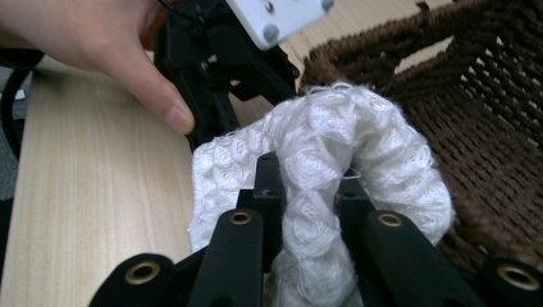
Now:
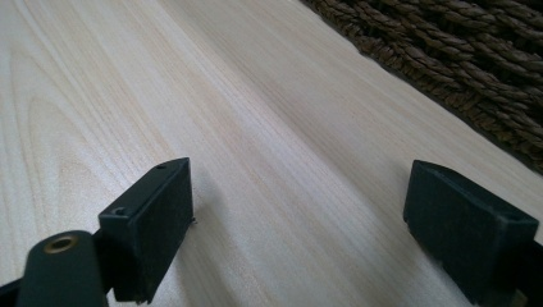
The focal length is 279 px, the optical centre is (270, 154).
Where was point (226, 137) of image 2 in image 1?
out of view
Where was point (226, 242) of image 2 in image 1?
out of view
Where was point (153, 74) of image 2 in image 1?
out of view
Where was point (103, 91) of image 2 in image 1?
out of view
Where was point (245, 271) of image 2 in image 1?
out of view
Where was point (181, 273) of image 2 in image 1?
out of view
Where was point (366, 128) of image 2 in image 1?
out of view
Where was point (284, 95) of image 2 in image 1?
out of view
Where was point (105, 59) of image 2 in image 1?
out of view
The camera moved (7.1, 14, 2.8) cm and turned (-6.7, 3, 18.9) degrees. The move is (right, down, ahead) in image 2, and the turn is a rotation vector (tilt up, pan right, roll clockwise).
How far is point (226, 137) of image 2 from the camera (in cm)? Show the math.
Same point in image 1: out of view, so can't triangulate
Depth by eye: about 11.7 cm
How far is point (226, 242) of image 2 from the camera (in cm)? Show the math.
Same point in image 1: out of view, so can't triangulate
Depth by eye: about 9.6 cm
